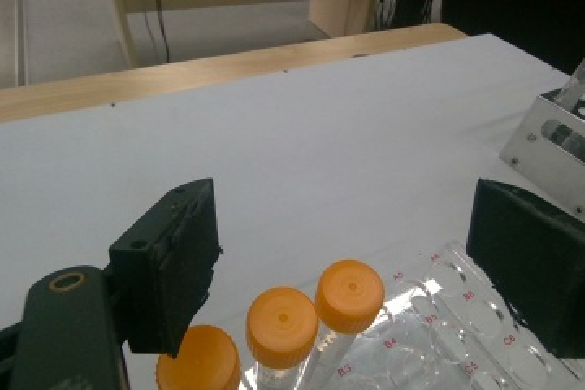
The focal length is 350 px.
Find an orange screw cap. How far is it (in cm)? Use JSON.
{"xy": [281, 312], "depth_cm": 10.1}
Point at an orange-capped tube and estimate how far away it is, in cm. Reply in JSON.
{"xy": [348, 299], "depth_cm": 10.6}
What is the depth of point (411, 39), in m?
0.599
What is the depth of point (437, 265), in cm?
18.0
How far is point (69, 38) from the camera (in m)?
1.857
